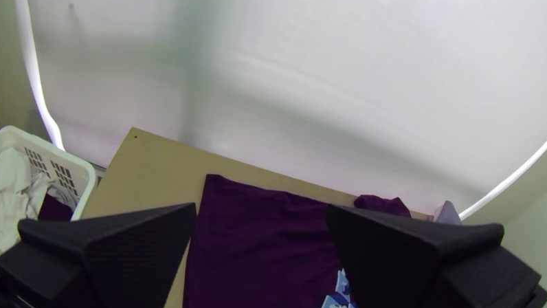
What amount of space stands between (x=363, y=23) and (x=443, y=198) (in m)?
0.845

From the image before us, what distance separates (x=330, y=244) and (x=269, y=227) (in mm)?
148

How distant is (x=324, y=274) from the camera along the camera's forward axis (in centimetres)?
44.3

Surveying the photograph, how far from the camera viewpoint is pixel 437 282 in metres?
0.042

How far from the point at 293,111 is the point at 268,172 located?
158 mm

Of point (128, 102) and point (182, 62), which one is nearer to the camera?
point (182, 62)

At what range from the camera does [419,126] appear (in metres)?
0.542

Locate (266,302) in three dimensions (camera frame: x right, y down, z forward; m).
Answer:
(-0.010, 0.272, 0.375)

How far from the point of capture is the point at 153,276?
0.067m

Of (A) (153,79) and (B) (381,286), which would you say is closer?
(B) (381,286)

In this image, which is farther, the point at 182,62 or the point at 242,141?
the point at 242,141

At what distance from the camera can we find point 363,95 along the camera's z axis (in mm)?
491

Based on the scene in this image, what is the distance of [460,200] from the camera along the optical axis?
843mm

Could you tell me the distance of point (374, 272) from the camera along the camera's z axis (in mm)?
69

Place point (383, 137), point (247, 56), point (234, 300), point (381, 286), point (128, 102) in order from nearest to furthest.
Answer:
point (381, 286) < point (234, 300) < point (247, 56) < point (128, 102) < point (383, 137)

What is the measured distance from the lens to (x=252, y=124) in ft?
1.872

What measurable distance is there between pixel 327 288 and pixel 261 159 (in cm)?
38.4

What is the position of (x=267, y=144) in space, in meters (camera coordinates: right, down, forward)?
(-0.015, -0.024, 0.620)

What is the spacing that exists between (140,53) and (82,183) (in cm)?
33.8

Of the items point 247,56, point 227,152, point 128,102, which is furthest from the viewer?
point 227,152

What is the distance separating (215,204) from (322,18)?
16.17 inches

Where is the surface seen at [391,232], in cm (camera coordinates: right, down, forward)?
(3.6, 2.4, 6.3)

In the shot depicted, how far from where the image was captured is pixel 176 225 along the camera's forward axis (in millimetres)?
84
